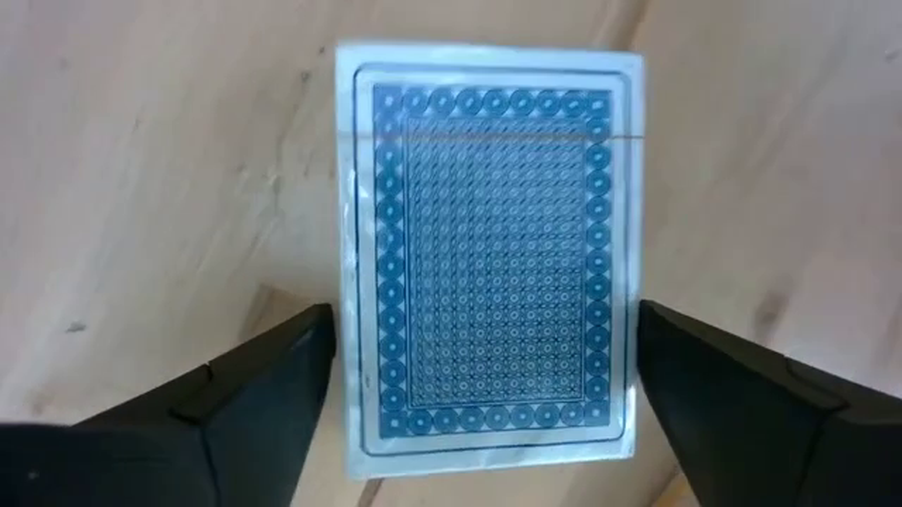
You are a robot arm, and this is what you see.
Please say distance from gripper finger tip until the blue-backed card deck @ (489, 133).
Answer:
It measures 0.045 m.
